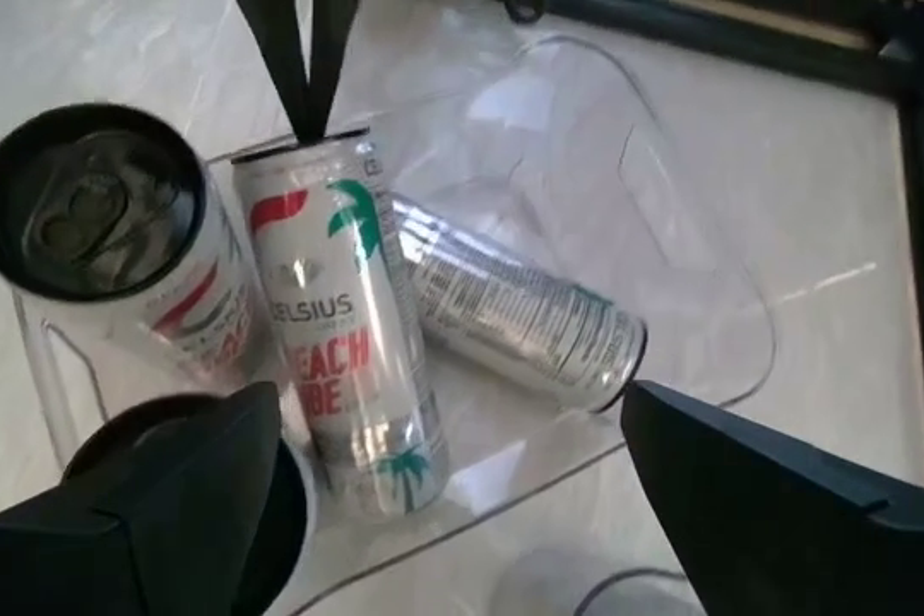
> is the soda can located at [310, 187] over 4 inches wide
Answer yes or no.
no
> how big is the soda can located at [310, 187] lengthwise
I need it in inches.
6.2 inches
